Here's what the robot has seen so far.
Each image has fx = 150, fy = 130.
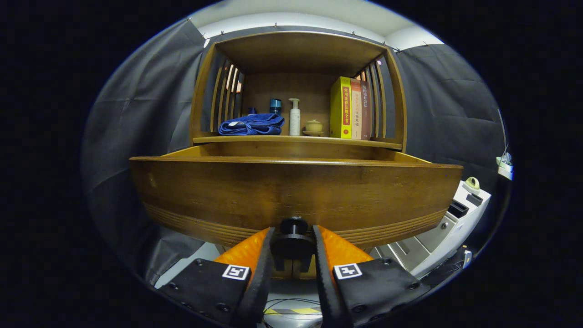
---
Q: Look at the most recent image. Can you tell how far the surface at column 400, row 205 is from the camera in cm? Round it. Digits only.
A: 16
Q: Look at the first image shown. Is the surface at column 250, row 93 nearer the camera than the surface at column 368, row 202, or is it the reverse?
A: surface at column 368, row 202
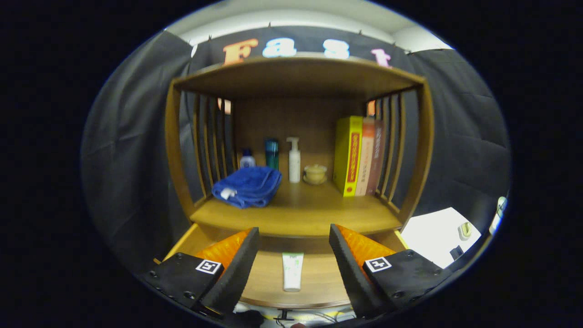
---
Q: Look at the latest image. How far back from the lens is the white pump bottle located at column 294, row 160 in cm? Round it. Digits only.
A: 63
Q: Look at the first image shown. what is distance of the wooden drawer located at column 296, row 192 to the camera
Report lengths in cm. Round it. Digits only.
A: 15
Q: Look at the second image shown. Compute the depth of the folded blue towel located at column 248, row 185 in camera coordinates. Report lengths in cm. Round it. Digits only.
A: 46
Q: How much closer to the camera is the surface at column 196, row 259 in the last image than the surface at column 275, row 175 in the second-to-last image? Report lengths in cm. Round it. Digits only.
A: 8
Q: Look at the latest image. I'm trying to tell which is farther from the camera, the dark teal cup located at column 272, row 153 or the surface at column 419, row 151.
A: dark teal cup located at column 272, row 153
